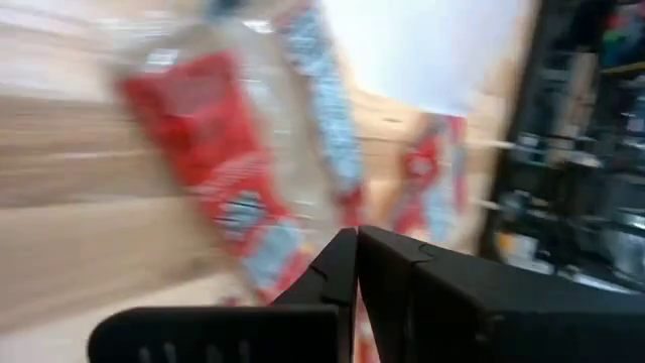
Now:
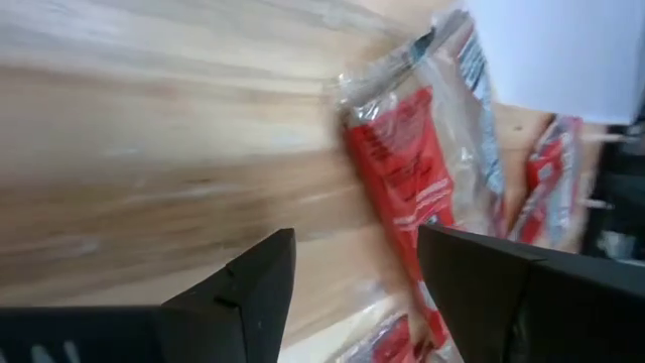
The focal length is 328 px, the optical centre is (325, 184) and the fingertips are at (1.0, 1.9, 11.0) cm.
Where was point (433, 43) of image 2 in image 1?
[250, 7]
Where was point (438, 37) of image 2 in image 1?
[259, 3]
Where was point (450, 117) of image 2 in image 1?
[271, 89]
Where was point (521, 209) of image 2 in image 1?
[395, 200]
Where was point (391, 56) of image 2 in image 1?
[182, 10]
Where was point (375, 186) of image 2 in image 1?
[165, 149]
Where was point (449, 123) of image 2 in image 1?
[269, 95]
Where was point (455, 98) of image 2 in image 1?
[276, 69]
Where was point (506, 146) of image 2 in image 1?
[373, 135]
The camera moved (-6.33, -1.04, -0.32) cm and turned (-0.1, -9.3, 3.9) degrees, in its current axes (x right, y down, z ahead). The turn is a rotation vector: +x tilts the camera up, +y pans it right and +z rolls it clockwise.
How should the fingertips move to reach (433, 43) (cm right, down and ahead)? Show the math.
In image 1: (250, 7)
Lens distortion: small
Corrected for the turn = (250, 7) rotated by (0.1, 9.3, -3.9) degrees = (293, 14)
Parallax in x = 293 - 433 = -140 px
Pixels from centre = 293 - 325 = -32 px
Depth = (focal length * move right - pixels from centre * move ahead) / parallax = (328 * (-6.33) - (-32) * (-0.32)) / (-140) = (-2076.24 - 10.24) / (-140) = -2086.48 / (-140) = 14.9 cm
Right of the camera = (x - centre x) * depth / focal length = (433 - 325) * 14.9 / 328 = 4.9 cm
Down from the camera = (y - centre y) * depth / focal length = (43 - 184) * 14.9 / 328 = -6.4 cm
From the fingertips = (right, down, depth) - fingertips = (4.9, -6.4, 14.9) - (1.0, 1.9, 11.0) = (3.9, -8.3, 3.9) cm
Would closing now pinch that exact spot? no
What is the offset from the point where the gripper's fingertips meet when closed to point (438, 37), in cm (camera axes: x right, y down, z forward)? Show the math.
In image 1: (259, 3)
Lens distortion: small
Corrected for the turn = (259, 3) rotated by (0.1, 9.3, -3.9) degrees = (301, 9)
Parallax in x = 301 - 438 = -137 px
Pixels from centre = 301 - 325 = -24 px
Depth = (focal length * move right - pixels from centre * move ahead) / parallax = (328 * (-6.33) - (-24) * (-0.32)) / (-137) = (-2076.24 - 7.68) / (-137) = -2083.92 / (-137) = 15.2 cm
Right of the camera = (x - centre x) * depth / focal length = (438 - 325) * 15.2 / 328 = 5.2 cm
Down from the camera = (y - centre y) * depth / focal length = (37 - 184) * 15.2 / 328 = -6.8 cm
From the fingertips = (right, down, depth) - fingertips = (5.2, -6.8, 15.2) - (1.0, 1.9, 11.0) = (4.2, -8.7, 4.2) cm
Would closing now pinch that exact spot? no
